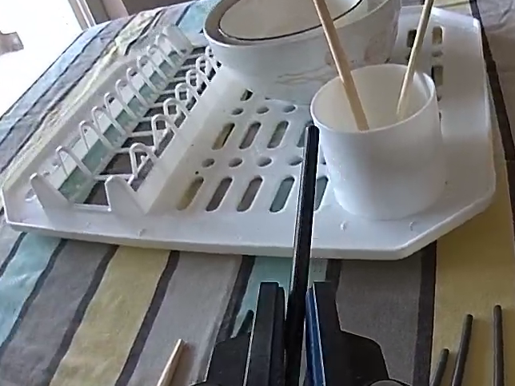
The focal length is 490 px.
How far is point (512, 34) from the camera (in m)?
0.397
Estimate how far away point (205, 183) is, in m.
0.335
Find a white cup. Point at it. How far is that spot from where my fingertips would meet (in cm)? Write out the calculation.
Where the fingertips would meet: at (293, 310), depth ≈ 12.9 cm
White cup: at (388, 169), depth ≈ 24.1 cm
Forward = object depth − fingertip depth = 24.1 − 12.9 = 11.2 cm
Right of the fingertips ≈ 4.8 cm
Down from the fingertips ≈ -3.9 cm
Total distance = √(forward² + right² + down²) = √(11.2² + 4.8² + (-3.9)²) = 12.8 cm
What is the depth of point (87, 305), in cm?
28.3
